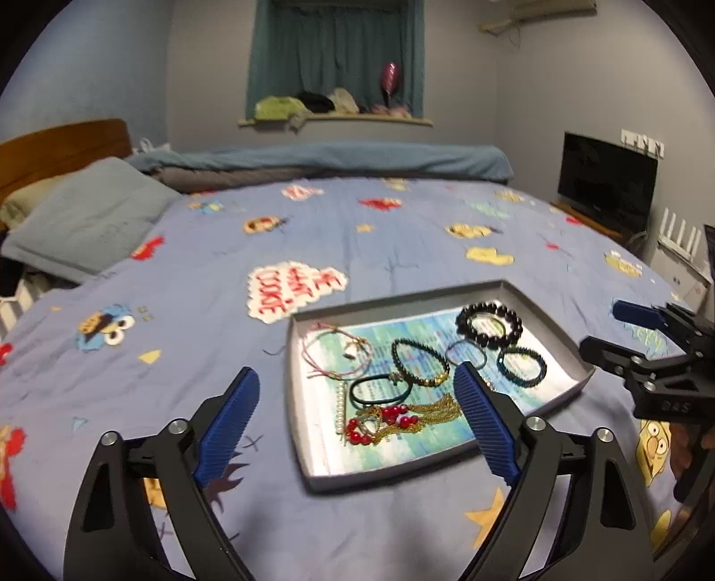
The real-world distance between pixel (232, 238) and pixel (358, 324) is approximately 40 centimeters.
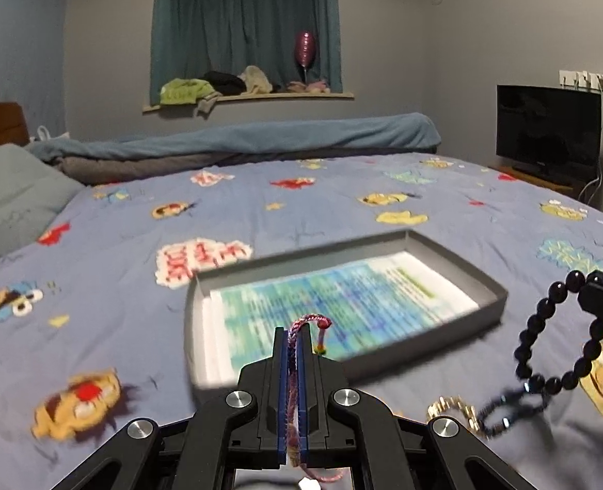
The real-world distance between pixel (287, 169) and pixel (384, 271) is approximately 75 centimeters.
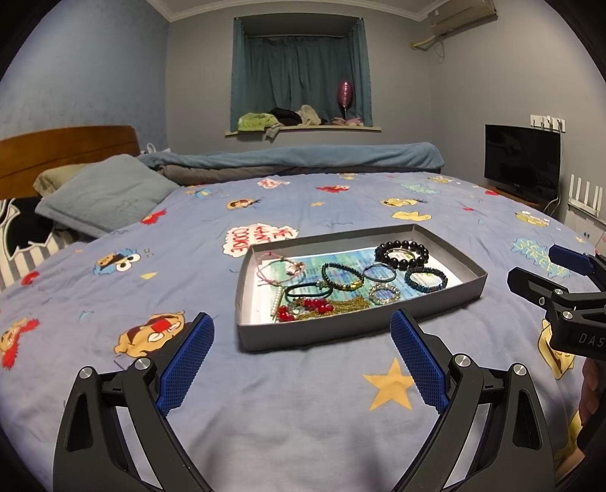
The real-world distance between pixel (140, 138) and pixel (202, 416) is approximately 210 centimeters.
